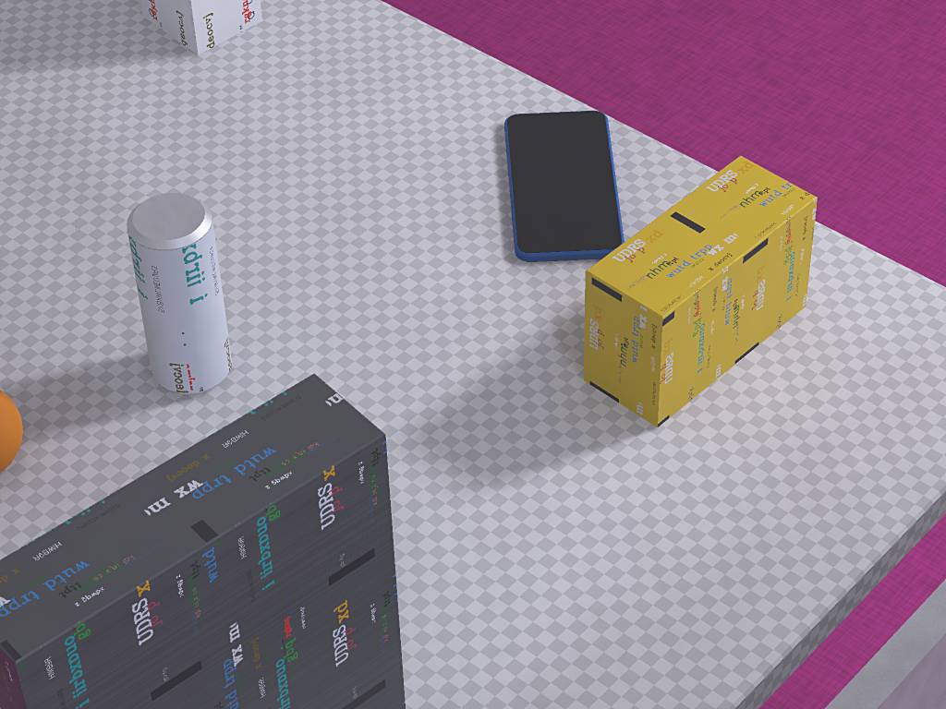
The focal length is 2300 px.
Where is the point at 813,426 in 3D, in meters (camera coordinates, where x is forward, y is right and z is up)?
(1.467, 0.217, -0.046)

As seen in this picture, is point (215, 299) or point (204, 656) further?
point (215, 299)

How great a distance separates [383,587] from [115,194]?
1.929 ft

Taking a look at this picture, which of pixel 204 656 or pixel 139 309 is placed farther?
pixel 139 309

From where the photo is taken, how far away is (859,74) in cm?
326.5

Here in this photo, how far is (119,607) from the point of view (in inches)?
40.01

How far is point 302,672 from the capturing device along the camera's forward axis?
1.143 meters

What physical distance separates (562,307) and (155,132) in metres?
0.354

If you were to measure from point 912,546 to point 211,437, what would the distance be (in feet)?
1.744

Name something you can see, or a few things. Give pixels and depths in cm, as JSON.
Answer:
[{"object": "can", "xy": [180, 292], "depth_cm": 143.4}]

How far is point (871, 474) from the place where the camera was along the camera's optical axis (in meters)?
1.437

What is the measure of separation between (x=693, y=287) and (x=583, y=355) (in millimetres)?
125

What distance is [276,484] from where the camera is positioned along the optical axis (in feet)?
3.475

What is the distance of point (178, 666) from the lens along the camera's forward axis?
3.511 feet

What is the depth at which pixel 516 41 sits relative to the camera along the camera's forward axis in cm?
334.0

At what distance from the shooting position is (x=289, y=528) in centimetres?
107.0

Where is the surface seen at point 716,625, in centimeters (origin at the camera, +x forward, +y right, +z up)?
(135.4, 14.3, -16.0)

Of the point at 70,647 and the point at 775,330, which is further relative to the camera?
the point at 775,330
